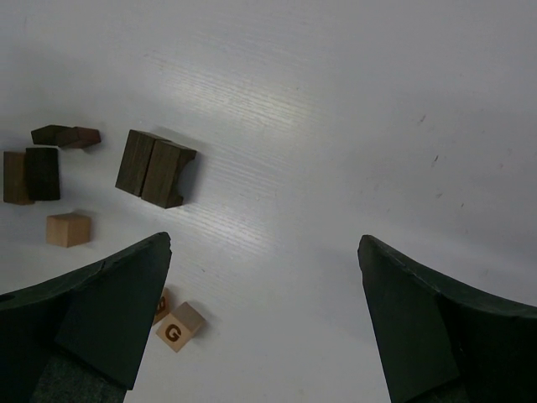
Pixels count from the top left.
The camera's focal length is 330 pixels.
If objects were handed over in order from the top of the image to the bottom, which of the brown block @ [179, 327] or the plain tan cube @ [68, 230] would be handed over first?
The plain tan cube.
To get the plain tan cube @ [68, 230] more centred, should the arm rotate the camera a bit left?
Yes.
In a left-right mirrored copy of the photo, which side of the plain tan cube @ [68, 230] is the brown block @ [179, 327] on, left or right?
Left.
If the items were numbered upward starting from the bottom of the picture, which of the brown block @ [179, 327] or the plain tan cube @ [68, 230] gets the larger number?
The plain tan cube.
